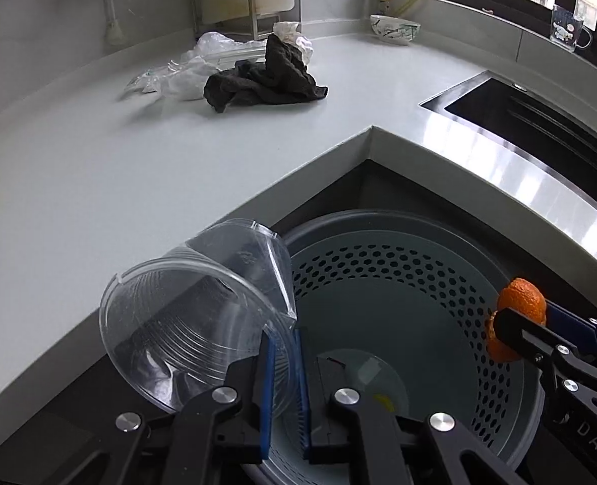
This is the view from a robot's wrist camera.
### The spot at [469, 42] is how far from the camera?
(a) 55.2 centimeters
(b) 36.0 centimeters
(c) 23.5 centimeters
a

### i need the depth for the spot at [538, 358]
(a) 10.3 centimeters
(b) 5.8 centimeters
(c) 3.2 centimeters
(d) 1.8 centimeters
a

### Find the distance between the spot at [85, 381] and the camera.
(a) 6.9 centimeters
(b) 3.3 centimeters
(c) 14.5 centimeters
c

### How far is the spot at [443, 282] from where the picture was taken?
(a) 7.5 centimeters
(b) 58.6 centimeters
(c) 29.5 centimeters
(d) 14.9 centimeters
c

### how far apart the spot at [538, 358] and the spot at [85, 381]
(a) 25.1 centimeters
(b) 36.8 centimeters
a

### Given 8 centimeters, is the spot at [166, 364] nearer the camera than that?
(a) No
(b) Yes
a

